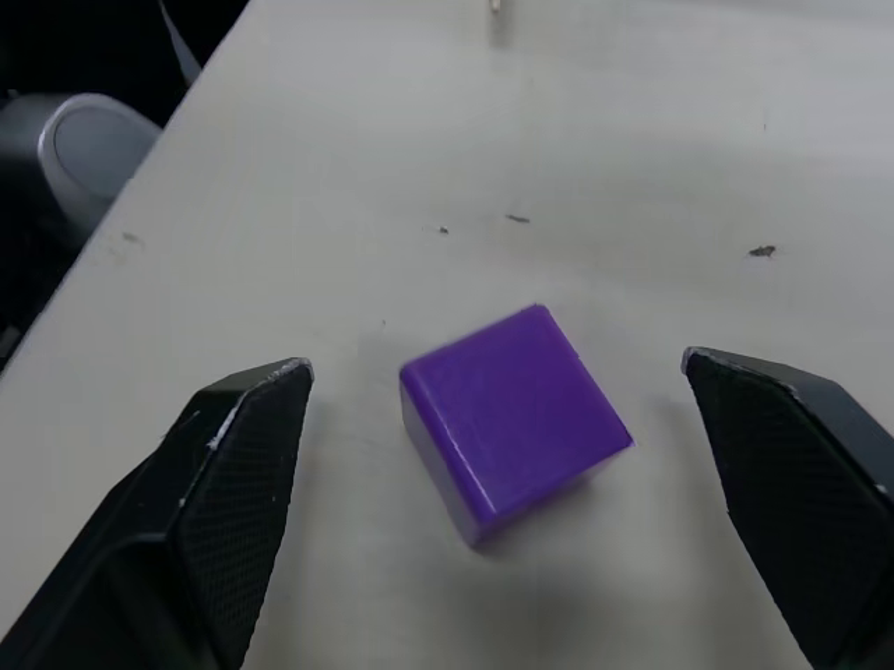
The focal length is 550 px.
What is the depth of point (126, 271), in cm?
12.9
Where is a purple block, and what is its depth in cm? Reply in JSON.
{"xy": [513, 420], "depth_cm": 8.5}
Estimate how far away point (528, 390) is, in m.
0.087
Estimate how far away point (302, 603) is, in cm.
9.2
